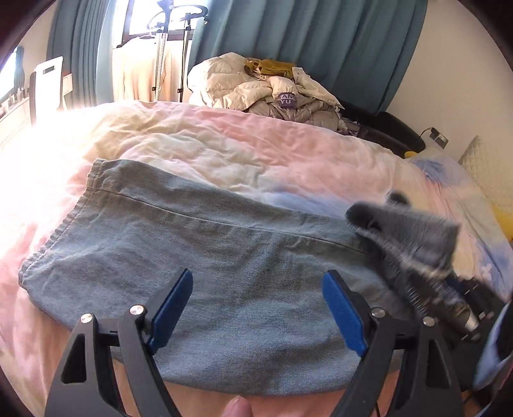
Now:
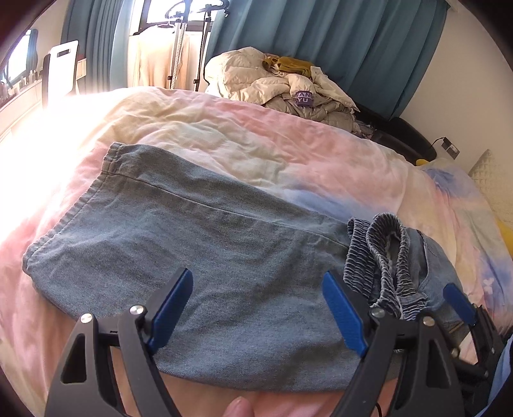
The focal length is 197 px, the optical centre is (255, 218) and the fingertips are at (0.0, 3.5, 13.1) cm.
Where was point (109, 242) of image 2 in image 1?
[94, 254]
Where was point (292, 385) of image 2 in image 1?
[277, 388]
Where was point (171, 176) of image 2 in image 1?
[151, 188]
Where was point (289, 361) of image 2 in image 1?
[269, 364]
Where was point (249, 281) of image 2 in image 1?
[226, 288]
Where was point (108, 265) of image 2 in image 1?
[94, 276]
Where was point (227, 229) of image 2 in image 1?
[204, 237]
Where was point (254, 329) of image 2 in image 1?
[233, 333]
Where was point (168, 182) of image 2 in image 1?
[148, 195]
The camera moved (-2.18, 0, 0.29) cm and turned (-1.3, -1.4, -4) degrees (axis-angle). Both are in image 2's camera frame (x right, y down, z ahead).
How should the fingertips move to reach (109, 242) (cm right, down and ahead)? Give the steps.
Match in image 1: (94, 254)
Lens distortion: too large to triangulate
Estimated depth ≈ 14.8 cm
Right of the camera ≈ -13.9 cm
Down from the camera ≈ 2.3 cm
From the fingertips = (right, down, depth) − fingertips = (-13.9, 2.3, 14.8) − (0.0, 3.5, 13.1) = (-13.9, -1.2, 1.7) cm
Between the fingers? no
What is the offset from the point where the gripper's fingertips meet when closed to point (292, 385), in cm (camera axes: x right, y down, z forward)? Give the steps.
Match in image 1: (277, 388)
Lens distortion: too large to triangulate
Estimated depth ≈ 12.2 cm
Right of the camera ≈ 3.2 cm
Down from the camera ≈ 14.5 cm
From the fingertips = (right, down, depth) − fingertips = (3.2, 14.5, 12.2) − (0.0, 3.5, 13.1) = (3.2, 11.0, -0.9) cm
Between the fingers? no
